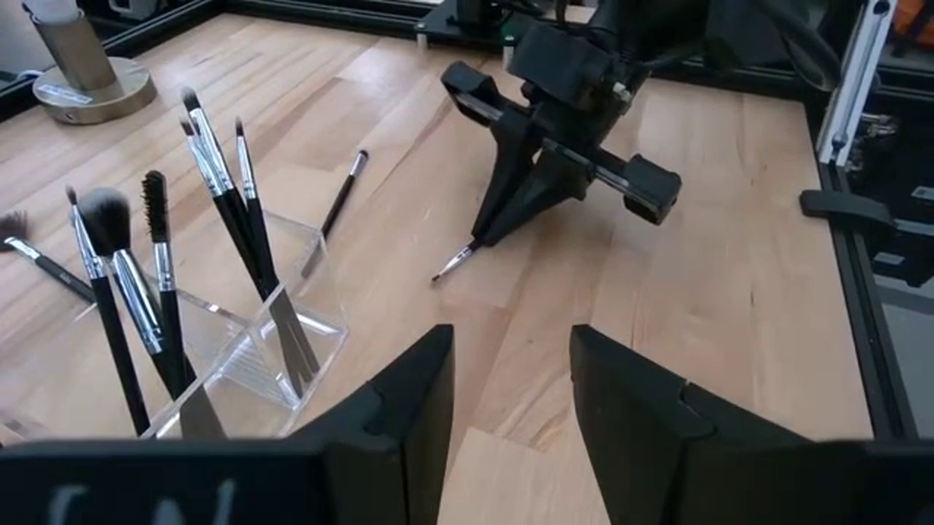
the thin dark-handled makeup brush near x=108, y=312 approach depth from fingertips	0.080 m
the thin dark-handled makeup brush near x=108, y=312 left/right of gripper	left
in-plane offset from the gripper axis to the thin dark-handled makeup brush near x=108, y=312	left 0.161 m, down 0.029 m
